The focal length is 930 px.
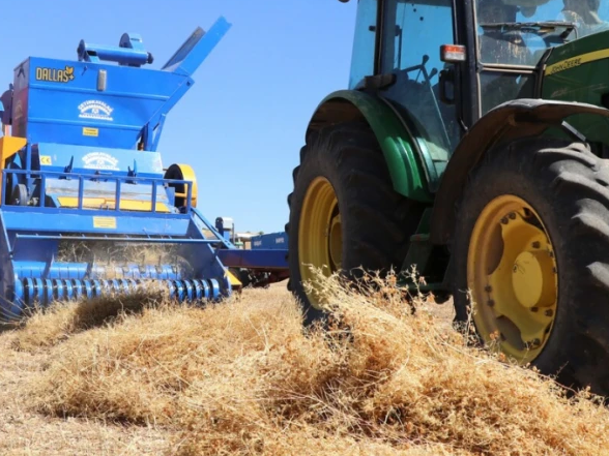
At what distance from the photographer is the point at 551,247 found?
3693 mm

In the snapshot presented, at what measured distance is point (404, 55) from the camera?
17.2 feet

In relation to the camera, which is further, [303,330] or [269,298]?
[269,298]

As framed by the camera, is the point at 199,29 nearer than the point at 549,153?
No

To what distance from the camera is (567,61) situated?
438 centimetres

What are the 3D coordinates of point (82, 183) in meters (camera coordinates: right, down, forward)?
(-1.98, -0.40, 8.15)

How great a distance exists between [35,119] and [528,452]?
7.84 meters

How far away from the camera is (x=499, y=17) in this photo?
4662 millimetres

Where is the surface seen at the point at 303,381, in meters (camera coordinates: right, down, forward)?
(0.00, 0.40, 2.44)

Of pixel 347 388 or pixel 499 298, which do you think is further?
pixel 499 298

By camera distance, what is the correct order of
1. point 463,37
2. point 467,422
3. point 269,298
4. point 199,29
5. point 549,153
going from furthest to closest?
point 199,29, point 269,298, point 463,37, point 549,153, point 467,422

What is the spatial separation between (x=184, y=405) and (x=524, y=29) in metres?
3.00

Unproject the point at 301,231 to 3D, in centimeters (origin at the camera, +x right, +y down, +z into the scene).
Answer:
(-2, 2, 569)

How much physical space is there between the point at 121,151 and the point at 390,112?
491 centimetres

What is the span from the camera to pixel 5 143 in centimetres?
852

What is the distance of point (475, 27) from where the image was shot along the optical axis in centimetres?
456

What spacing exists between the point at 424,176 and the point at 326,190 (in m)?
0.91

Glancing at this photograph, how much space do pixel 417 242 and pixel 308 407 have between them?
2.42 m

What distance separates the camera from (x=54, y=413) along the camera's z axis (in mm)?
3803

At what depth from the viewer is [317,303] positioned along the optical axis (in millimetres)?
5032

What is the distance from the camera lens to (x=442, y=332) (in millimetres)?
2584

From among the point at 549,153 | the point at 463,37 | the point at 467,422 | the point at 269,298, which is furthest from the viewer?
the point at 269,298

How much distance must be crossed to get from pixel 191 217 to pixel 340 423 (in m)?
6.59
